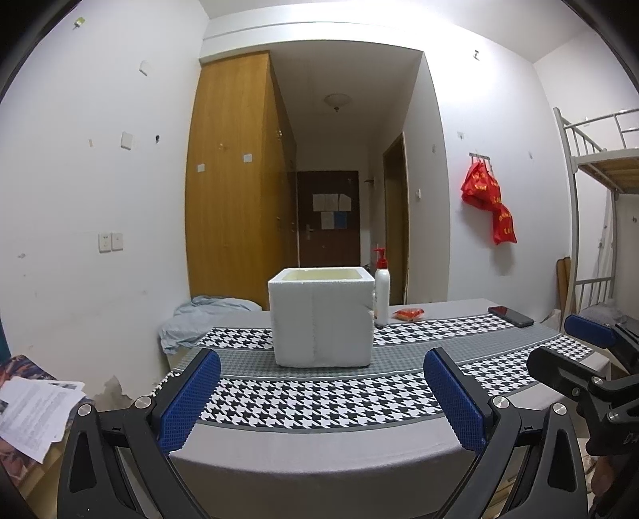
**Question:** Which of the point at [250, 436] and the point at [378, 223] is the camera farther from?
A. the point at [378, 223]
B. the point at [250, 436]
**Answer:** A

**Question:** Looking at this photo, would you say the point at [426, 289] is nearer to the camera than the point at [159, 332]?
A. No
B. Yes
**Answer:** A

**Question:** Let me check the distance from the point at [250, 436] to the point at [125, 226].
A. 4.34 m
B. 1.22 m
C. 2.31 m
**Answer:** B

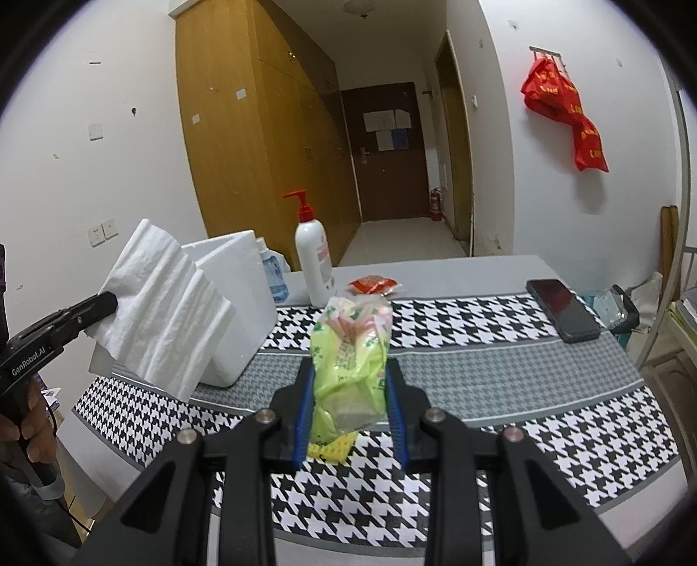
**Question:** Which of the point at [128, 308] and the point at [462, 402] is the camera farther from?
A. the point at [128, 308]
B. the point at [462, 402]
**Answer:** B

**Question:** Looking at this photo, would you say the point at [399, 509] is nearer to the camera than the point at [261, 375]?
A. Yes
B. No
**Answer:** A

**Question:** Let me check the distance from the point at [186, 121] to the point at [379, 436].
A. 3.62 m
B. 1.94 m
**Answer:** B

